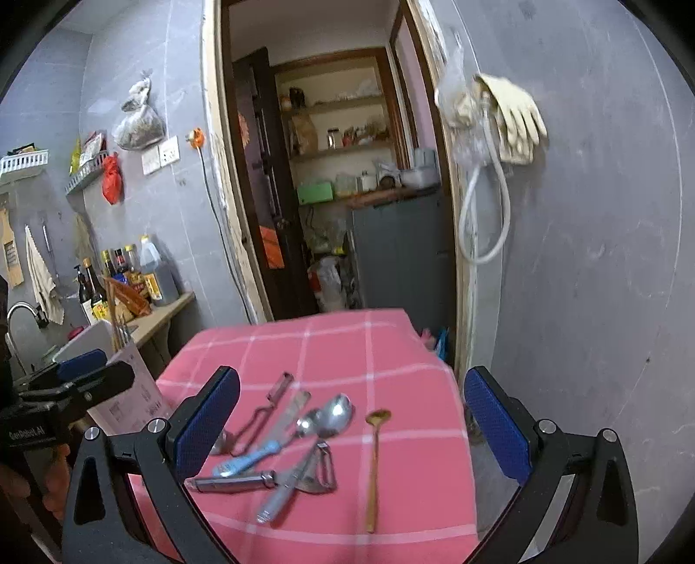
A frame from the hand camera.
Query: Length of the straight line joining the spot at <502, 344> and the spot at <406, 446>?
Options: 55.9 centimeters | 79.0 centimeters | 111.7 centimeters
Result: 79.0 centimeters
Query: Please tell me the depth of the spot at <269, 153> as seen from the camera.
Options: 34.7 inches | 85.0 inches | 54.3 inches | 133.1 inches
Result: 54.3 inches
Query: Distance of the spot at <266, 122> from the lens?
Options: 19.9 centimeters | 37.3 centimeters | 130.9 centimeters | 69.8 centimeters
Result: 130.9 centimeters
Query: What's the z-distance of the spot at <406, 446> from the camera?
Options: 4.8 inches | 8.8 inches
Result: 8.8 inches
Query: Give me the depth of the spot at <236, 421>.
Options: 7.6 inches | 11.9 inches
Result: 11.9 inches
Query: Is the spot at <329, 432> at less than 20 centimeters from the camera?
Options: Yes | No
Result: No
